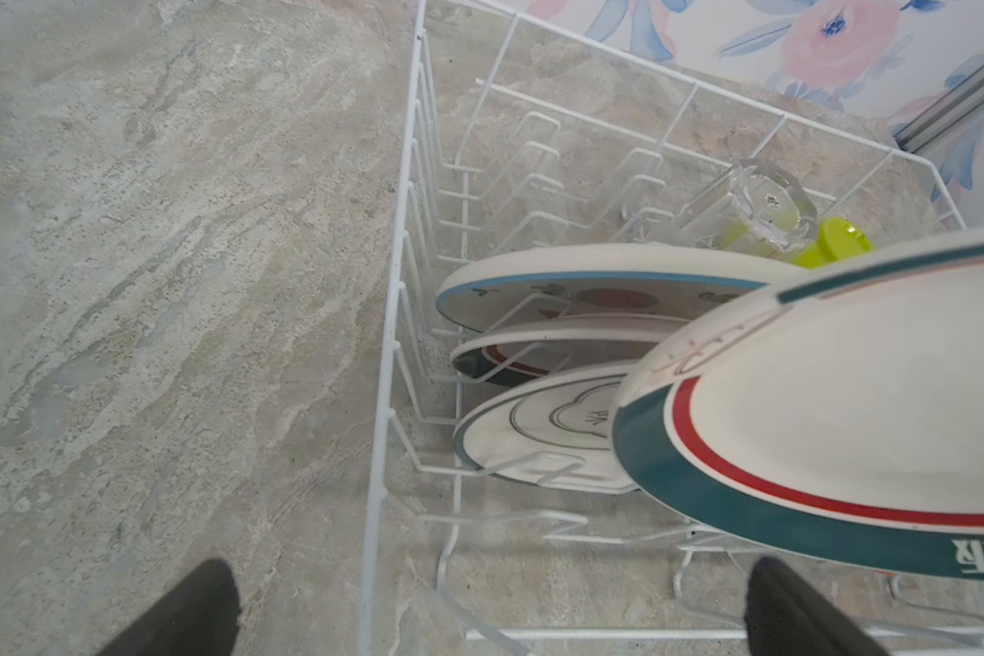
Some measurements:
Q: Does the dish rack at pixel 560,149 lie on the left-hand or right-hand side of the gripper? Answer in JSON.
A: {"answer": "right"}
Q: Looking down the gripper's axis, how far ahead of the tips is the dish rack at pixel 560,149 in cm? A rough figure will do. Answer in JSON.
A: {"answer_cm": 41}
